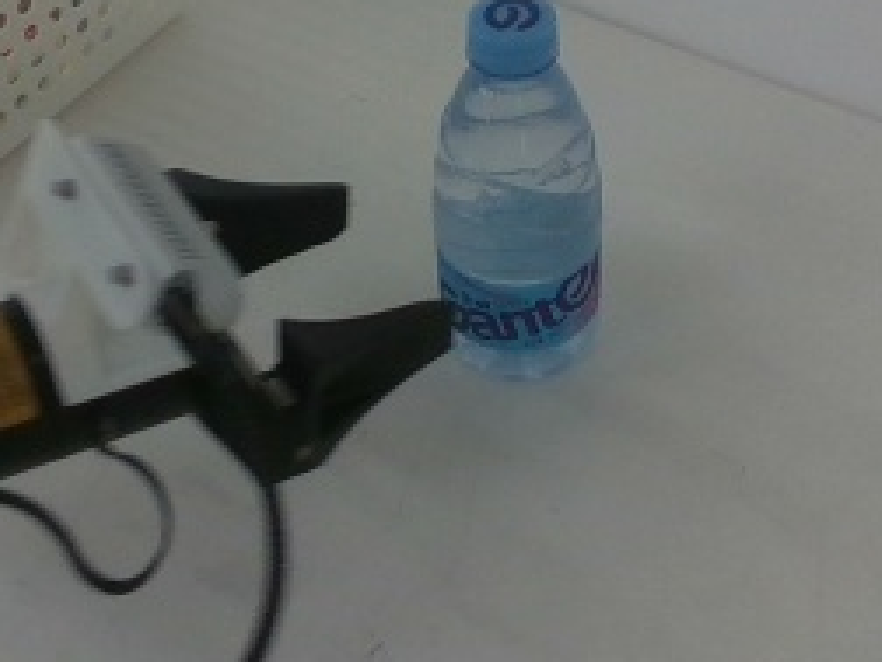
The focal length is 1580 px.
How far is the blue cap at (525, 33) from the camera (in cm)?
52.1
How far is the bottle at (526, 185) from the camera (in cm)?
56.5
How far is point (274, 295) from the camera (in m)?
0.677
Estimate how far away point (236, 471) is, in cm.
60.9
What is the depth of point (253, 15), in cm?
81.3
